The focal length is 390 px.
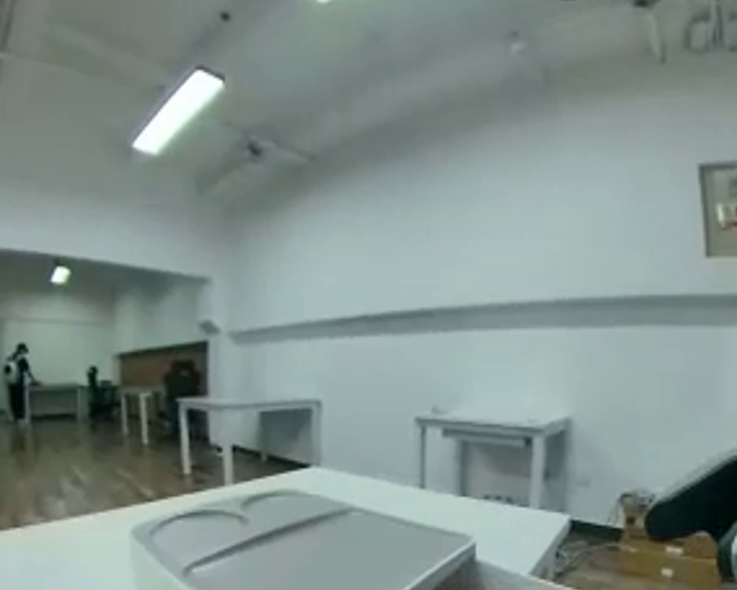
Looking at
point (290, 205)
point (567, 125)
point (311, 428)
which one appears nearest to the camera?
point (567, 125)

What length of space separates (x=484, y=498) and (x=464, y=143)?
2.522 meters

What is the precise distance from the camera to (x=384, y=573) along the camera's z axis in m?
0.215

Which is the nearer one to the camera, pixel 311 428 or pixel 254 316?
pixel 311 428

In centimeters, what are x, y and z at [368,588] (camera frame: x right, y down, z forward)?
(-0.6, 17.6, 19.5)

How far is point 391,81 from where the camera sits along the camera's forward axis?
9.474 ft

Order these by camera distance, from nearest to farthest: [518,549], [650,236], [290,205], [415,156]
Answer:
[518,549]
[650,236]
[415,156]
[290,205]

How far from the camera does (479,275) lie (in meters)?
2.587

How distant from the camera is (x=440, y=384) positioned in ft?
8.897

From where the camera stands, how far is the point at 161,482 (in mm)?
3001

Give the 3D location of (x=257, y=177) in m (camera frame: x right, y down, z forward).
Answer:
(-1.189, -1.277, 4.326)

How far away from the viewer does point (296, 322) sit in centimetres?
378.1

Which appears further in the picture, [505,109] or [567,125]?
[505,109]

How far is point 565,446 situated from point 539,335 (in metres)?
0.721

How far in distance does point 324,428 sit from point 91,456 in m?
2.738

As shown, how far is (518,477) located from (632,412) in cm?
82.8

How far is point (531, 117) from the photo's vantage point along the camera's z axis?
251.0 centimetres

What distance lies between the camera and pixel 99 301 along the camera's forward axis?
5.191 meters

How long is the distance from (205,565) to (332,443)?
3.314m

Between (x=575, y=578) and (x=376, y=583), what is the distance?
191.3 cm

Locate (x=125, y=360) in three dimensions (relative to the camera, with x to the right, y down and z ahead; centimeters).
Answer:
(-344.4, 76.4, 521.2)

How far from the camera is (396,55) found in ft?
9.359

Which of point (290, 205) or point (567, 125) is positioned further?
point (290, 205)
